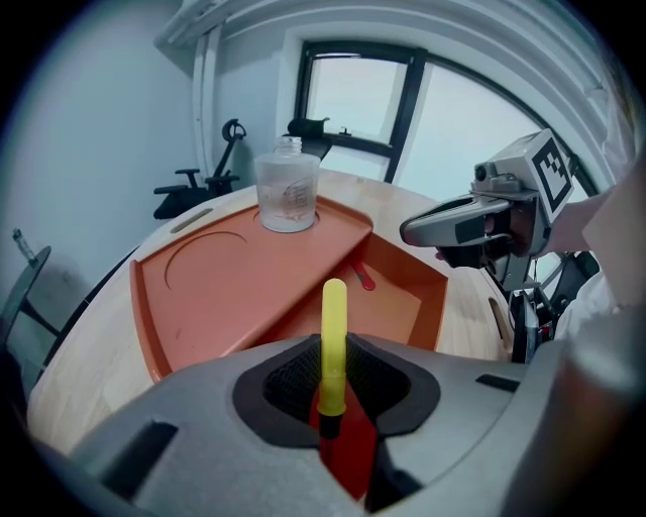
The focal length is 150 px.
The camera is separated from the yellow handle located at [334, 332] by 4.0 inches.
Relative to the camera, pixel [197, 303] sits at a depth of 3.4 inches.
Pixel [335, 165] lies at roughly 48.9 inches from the camera.
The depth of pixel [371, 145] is 40.6 inches.
